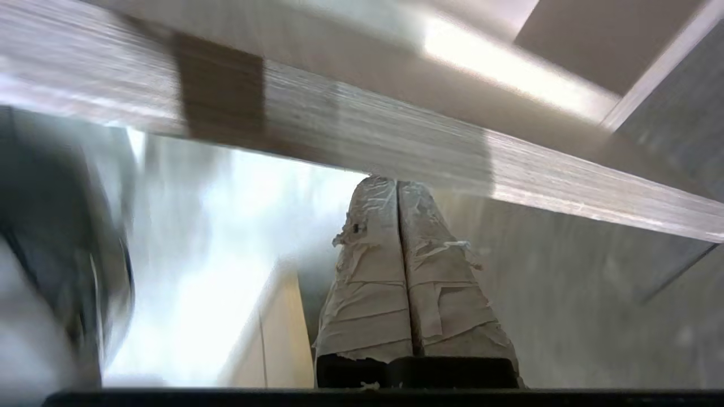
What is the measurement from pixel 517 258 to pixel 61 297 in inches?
22.01

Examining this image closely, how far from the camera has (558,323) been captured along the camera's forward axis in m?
0.378

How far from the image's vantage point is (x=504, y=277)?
1.465 feet

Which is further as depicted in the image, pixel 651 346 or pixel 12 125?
pixel 12 125

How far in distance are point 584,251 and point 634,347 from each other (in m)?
0.092

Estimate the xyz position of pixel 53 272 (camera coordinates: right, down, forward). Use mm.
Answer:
(-375, 79, 433)

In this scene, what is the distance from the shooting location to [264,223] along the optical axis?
71.3cm

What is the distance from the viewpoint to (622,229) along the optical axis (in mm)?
331

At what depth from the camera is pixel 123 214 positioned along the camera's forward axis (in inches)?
24.15

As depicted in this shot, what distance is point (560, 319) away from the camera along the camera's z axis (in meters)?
0.375

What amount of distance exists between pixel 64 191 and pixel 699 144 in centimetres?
72.3

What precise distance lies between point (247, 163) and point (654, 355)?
0.578 m

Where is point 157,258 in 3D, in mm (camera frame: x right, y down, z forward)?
(-394, 100, 687)

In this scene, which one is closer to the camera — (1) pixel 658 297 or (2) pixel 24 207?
(1) pixel 658 297

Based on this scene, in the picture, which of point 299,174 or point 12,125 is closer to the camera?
point 12,125

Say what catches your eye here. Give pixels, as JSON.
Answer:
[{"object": "blurred wood-grain board", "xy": [396, 135]}]

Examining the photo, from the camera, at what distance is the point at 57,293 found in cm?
43.9

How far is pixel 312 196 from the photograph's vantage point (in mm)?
705
